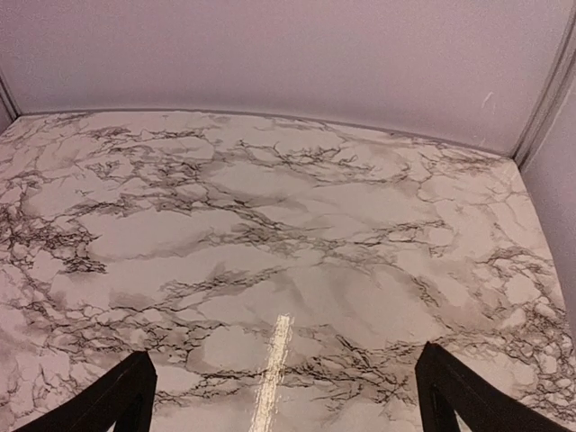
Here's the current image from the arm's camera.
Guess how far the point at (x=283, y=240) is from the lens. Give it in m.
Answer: ~0.336 metres.
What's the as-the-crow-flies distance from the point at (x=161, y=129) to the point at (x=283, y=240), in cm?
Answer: ~30.3 centimetres.
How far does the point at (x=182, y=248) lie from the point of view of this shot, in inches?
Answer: ~13.0 inches.
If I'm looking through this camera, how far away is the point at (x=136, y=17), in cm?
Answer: ~41.8 centimetres.
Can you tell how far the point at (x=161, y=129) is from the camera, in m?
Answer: ~0.483 metres.
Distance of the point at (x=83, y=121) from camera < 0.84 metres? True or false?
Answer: True.
